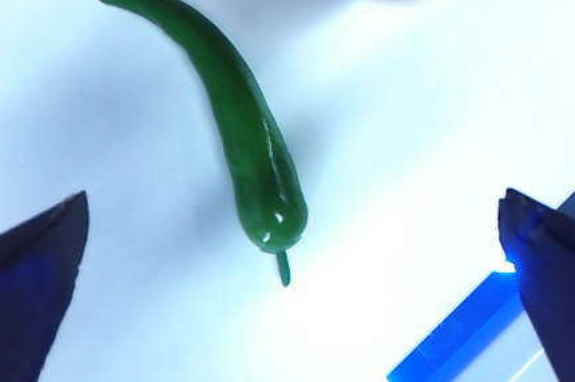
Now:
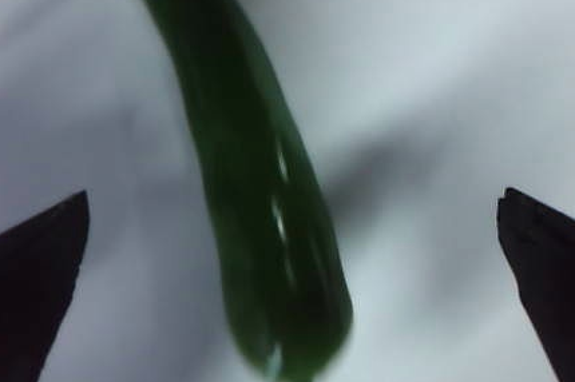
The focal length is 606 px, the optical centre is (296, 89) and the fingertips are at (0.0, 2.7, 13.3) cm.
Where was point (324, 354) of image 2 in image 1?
[293, 236]
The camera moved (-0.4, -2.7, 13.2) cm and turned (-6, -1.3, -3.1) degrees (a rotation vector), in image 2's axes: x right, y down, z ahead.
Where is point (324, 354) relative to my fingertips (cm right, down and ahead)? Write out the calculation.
Match in image 1: (293, 236)
Lens distortion: small
Corrected for the turn = (293, 236) rotated by (6, 1.3, 3.1) degrees = (301, 170)
Parallax in y = 170 - 354 = -184 px
Pixels from centre = 170 - 89 = 81 px
Depth = (focal length × move down - pixels from centre × move ahead) / parallax = (606 × (-2.7) - 81 × 13.2) / (-184) = (-1636.2 - 1069.2) / (-184) = -2705.4 / (-184) = 14.7 cm
Right of the camera = (x - centre x) × depth / focal length = (324 - 296) × 14.7 / 606 = 0.7 cm
Down from the camera = (y - centre y) × depth / focal length = (354 - 89) × 14.7 / 606 = 6.4 cm
Offset = (right, down, depth) - fingertips = (0.7, 6.4, 14.7) - (0.0, 2.7, 13.3) = (0.7, 3.7, 1.4) cm
Would the fingertips close on that exact spot? no
